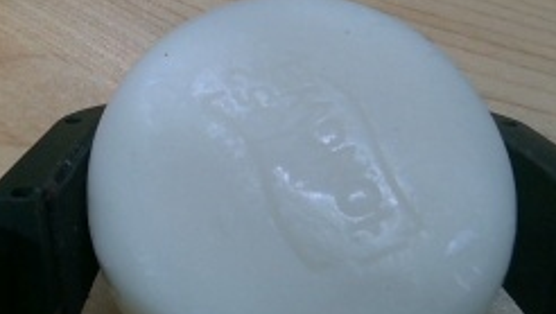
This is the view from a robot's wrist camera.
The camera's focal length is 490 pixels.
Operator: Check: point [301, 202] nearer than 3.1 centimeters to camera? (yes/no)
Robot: no
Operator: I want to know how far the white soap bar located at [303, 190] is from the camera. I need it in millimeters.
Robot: 67 millimeters
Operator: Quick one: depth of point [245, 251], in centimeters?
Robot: 6.5 centimeters
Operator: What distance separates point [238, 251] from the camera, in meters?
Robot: 0.065 meters
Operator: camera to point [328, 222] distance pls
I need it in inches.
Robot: 2.6 inches
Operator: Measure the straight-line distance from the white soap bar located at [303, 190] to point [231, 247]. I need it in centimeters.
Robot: 1.2 centimeters
